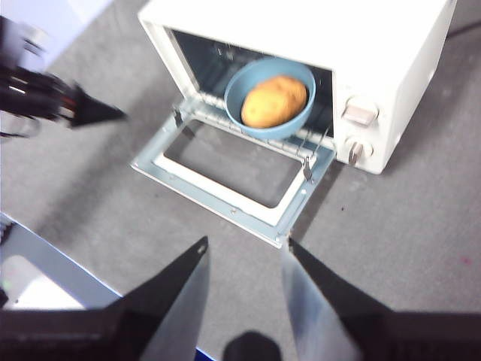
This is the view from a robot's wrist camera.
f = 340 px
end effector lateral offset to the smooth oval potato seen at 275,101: Right by 0.04 m
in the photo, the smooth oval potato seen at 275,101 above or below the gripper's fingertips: Above
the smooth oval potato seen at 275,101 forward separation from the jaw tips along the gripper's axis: 0.33 m
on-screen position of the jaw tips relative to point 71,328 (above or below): Above
